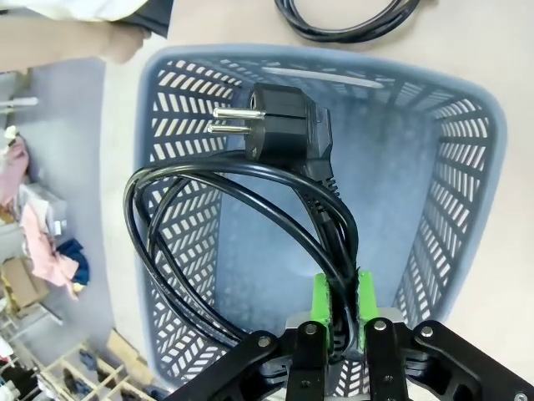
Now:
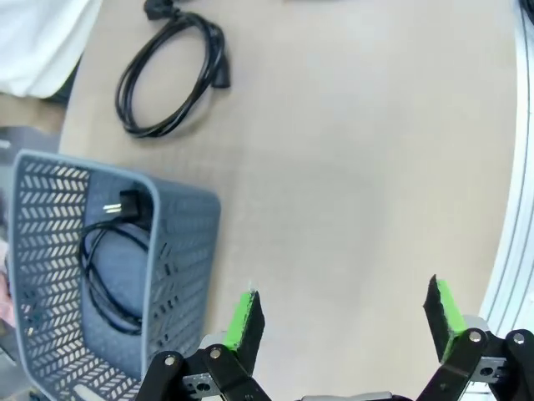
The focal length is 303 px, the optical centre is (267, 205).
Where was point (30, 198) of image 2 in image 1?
[164, 128]
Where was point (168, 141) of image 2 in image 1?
[365, 49]
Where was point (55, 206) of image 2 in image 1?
[195, 139]
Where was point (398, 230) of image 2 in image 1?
out of view
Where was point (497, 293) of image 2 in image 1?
out of view
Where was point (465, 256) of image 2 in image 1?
out of view
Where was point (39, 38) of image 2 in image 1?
out of view
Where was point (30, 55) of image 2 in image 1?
out of view
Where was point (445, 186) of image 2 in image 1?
out of view
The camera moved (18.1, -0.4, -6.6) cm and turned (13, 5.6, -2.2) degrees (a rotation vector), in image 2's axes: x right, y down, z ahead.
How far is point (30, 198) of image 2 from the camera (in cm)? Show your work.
Match in image 1: (164, 128)
Lens distortion: too large to triangulate
Depth by eye ~ 27.4 cm
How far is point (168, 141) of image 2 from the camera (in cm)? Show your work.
Match in image 1: (365, 49)
Lens distortion: too large to triangulate
Depth by eye ~ 33.5 cm
